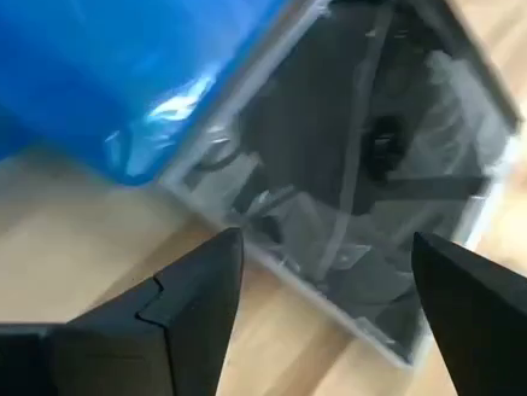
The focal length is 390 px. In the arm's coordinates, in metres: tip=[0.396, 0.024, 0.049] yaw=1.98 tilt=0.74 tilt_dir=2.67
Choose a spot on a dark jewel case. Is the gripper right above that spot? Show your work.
Dark jewel case: pixel (375, 191)
Going straight down, the gripper lands at: (275, 244)
Offset right in the image ≈ 0.045 m
Offset up in the image ≈ 0.021 m
Image right, in the arm's axes = (cos(yaw), sin(yaw)) = (cos(1.98), sin(1.98)) = (-0.398, 0.917)
Image up, in the arm's axes = (-sin(yaw), cos(yaw)) = (-0.917, -0.398)
Move = offset right × image right + offset up × image up = 0.045 × (-0.398, 0.917) + 0.021 × (-0.917, -0.398) = (-0.037, 0.033) m
Goal = tip + move = (0.396, 0.024) + (-0.037, 0.033) = (0.359, 0.057) m
Distance to move = √((-0.037)² + 0.033²) = 0.050 m
Lined up (within 0.02 m)? 0.050 ≥ 0.02, so no
